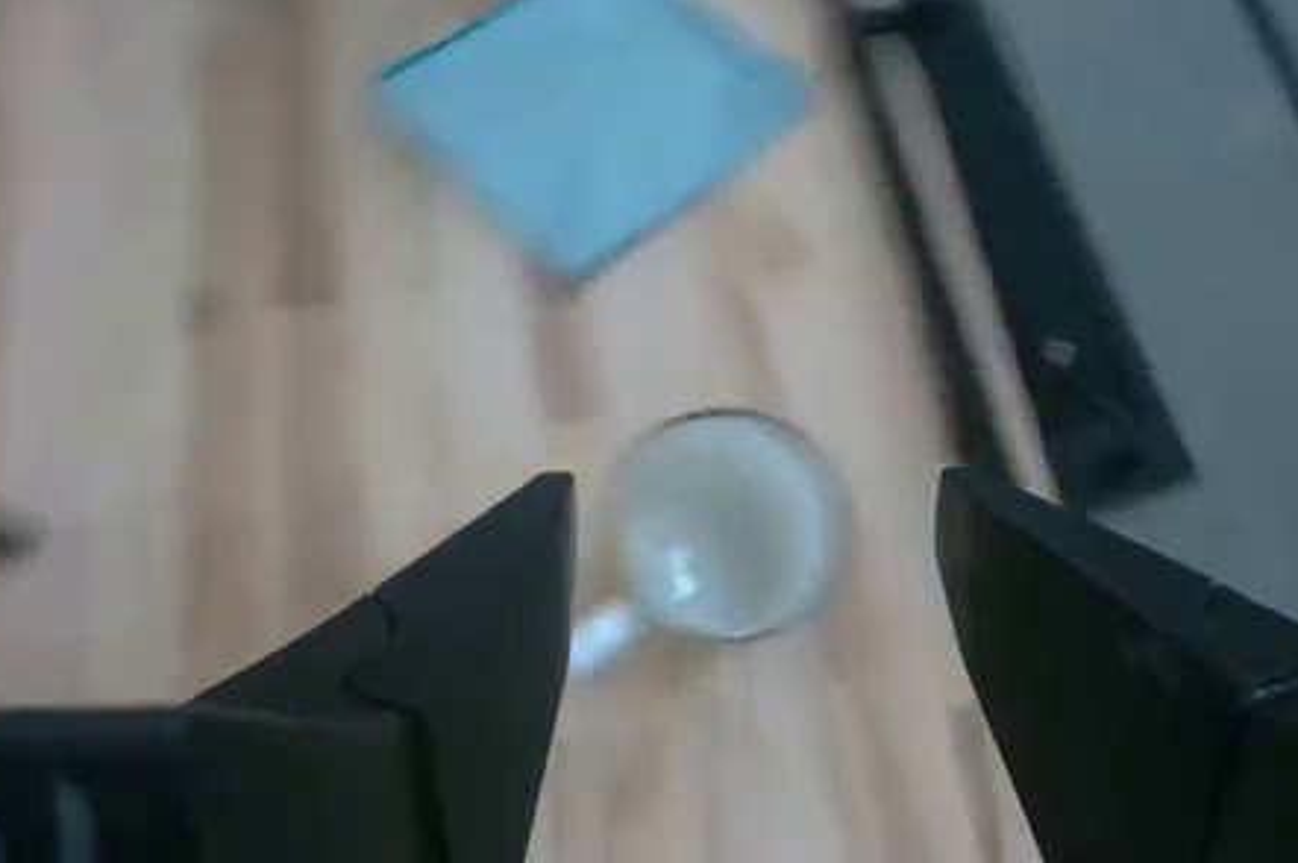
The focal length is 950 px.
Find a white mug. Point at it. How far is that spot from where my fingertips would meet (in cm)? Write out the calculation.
Where the fingertips would meet: pixel (758, 500), depth ~ 10.9 cm
White mug: pixel (726, 494), depth ~ 38.2 cm
Forward = object depth - fingertip depth = 38.2 - 10.9 = 27.3 cm
Right of the fingertips ~ 1.4 cm
Down from the fingertips ~ 4.4 cm
Distance = sqrt(forward**2 + right**2 + down**2) = sqrt(27.3**2 + 1.4**2 + 4.4**2) = 27.7 cm
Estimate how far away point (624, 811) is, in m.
0.43
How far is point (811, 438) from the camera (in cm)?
52.5
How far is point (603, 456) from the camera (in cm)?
50.3
